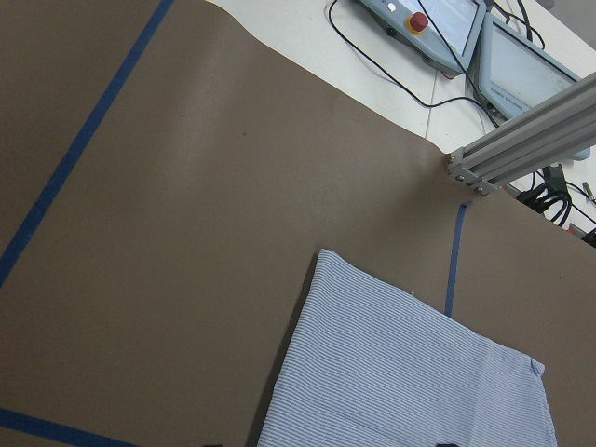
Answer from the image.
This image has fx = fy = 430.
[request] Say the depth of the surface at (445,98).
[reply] 75.6 centimetres
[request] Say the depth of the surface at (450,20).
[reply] 77.7 centimetres
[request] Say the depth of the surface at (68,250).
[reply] 32.2 centimetres
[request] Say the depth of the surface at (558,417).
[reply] 50.4 centimetres
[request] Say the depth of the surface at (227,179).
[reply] 40.1 centimetres
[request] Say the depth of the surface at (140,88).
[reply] 38.8 centimetres
